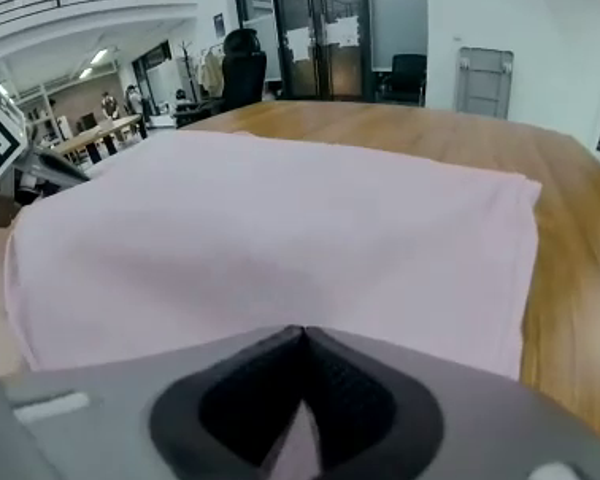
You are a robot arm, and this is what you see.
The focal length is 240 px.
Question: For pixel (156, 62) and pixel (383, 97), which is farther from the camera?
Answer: pixel (156, 62)

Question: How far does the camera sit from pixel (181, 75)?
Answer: 408 cm

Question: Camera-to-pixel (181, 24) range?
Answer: 385 cm

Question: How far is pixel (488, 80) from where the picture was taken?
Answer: 200 cm

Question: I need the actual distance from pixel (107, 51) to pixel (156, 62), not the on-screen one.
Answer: 126 cm

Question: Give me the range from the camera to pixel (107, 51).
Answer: 366 cm

